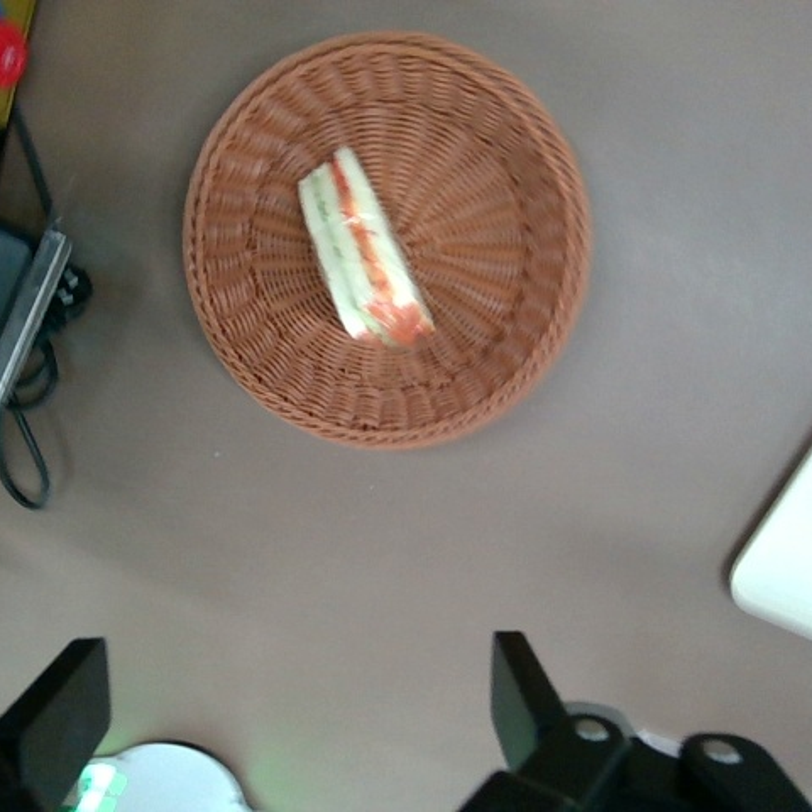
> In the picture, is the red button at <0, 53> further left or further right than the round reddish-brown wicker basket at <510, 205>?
Left.
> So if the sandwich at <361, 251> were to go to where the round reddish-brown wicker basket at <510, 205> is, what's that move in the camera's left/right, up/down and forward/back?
4.3 inches to the right, 2.1 inches up, 2.7 inches forward.
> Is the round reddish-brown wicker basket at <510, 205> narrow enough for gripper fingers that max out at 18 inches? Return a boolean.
True
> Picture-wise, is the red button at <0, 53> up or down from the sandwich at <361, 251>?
Up.
